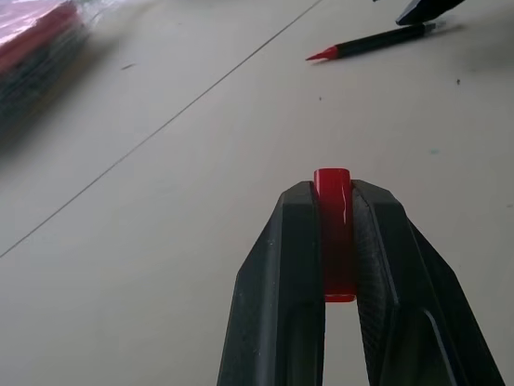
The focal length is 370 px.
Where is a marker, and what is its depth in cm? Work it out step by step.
Position in the image: (356, 46)
Edges: (306, 60), (435, 27)
Size in the image = √((435 - 306)² + (60 - 27)²) = 133 px
Real size ≈ 11.7 cm
Distance = focal length × real size / size in the image = 370 × 11.7 / 133 = 32.5 cm
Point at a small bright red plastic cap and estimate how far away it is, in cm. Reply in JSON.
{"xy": [331, 181], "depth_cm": 9.2}
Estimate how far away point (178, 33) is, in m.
0.421
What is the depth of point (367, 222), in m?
0.076
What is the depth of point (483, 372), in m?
0.052
